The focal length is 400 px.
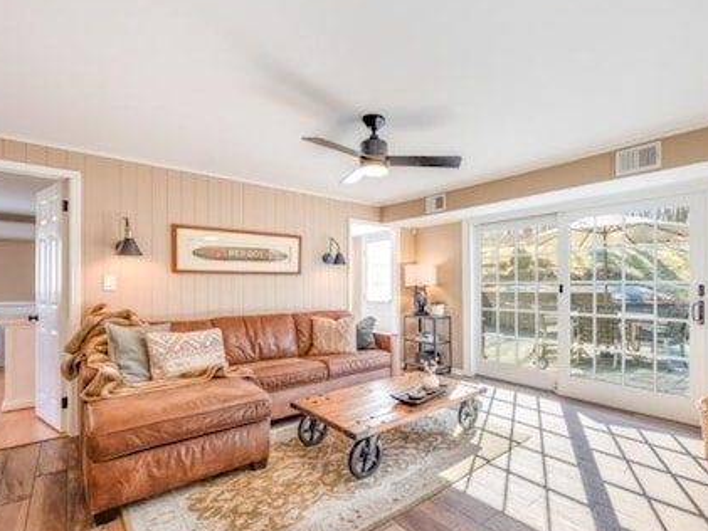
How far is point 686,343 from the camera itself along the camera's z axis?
298cm

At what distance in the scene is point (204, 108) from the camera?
2684mm

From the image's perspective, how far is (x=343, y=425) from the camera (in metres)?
2.35

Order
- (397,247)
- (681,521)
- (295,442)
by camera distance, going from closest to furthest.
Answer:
1. (681,521)
2. (295,442)
3. (397,247)

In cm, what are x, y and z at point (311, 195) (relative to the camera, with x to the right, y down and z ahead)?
(-44, -80, 486)

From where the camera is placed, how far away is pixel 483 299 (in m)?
4.85

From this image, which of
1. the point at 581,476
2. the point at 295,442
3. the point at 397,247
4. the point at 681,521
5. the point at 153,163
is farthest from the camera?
the point at 397,247

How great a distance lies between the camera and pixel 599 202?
3553mm

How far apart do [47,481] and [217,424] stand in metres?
1.16

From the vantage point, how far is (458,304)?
5.02 metres

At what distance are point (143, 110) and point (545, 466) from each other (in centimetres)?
340

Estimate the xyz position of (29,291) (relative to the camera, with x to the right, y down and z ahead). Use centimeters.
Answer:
(-480, 43, 680)

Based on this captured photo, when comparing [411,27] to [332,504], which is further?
[332,504]

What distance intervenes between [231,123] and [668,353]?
3913 mm

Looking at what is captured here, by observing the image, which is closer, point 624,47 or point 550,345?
point 624,47

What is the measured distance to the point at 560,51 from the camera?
1822mm

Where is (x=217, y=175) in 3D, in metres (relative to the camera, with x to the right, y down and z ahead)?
(-1.28, -0.87, 4.21)

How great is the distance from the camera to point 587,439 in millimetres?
2714

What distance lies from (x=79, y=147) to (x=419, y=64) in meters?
2.89

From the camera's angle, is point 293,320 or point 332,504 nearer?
point 332,504

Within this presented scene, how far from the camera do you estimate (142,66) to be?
223 cm

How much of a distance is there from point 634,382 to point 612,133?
2.20 m

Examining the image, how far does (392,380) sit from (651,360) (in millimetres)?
2300
